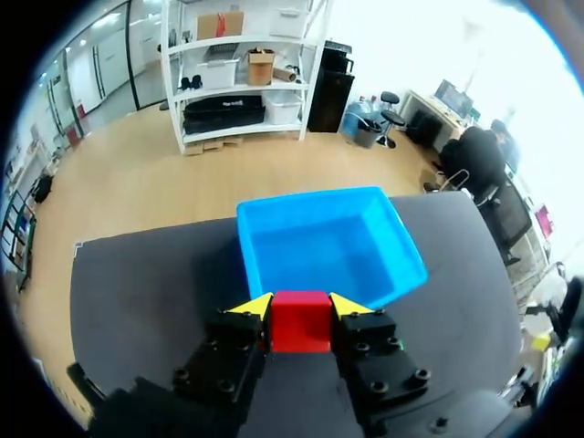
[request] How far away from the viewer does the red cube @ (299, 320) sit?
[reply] Around 9 cm.
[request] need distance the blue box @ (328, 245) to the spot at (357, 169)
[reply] Around 146 cm.
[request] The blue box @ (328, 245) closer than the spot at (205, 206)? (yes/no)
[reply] Yes.
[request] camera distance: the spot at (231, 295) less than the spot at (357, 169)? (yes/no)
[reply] Yes.
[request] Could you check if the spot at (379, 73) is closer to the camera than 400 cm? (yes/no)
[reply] Yes.
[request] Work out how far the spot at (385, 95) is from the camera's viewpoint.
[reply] Around 164 cm.
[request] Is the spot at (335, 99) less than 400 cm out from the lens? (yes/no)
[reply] Yes.
